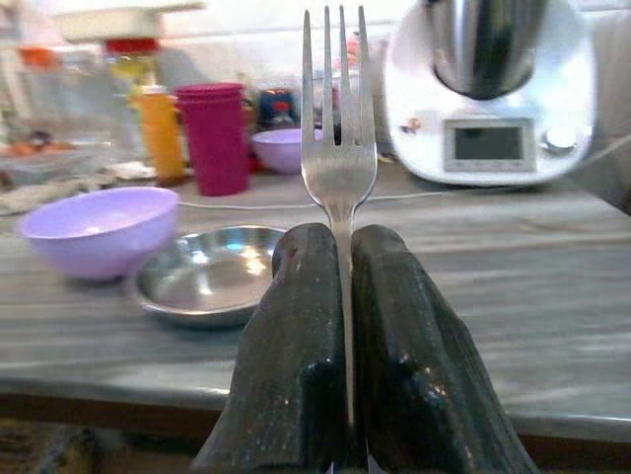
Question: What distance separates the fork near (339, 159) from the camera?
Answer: 124 mm.

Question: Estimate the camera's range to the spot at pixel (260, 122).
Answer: 795 mm.

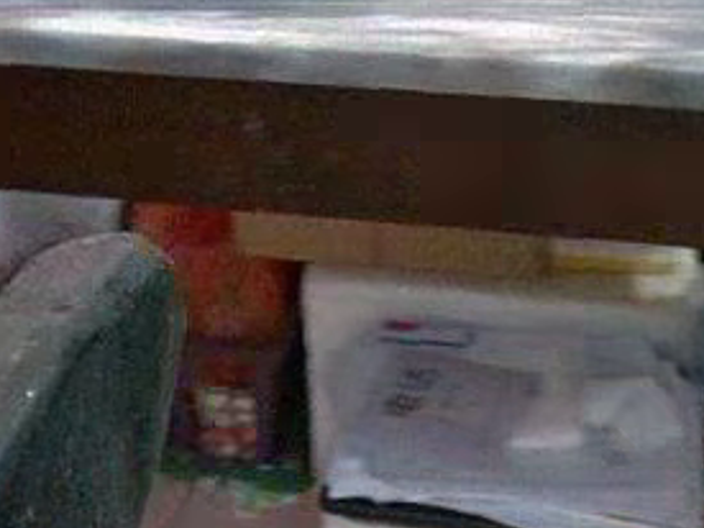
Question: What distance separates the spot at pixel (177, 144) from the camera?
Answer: 458 mm.

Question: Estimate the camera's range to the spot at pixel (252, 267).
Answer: 1062 mm.

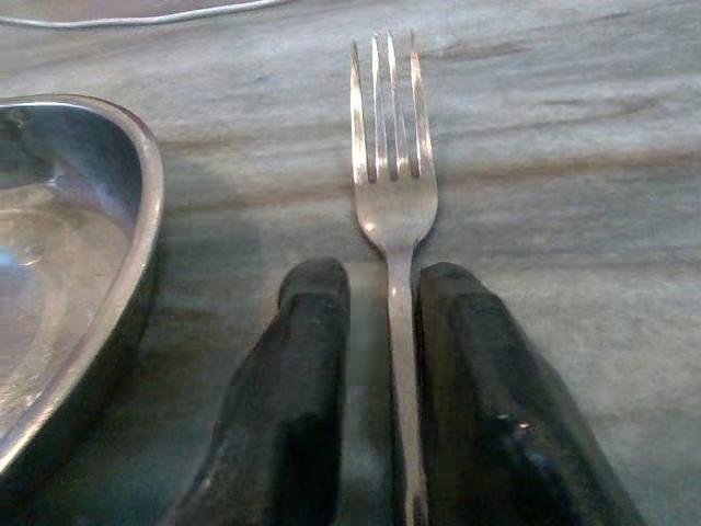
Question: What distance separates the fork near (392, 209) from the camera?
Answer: 125 mm.

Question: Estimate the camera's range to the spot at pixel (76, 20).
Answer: 253 mm.

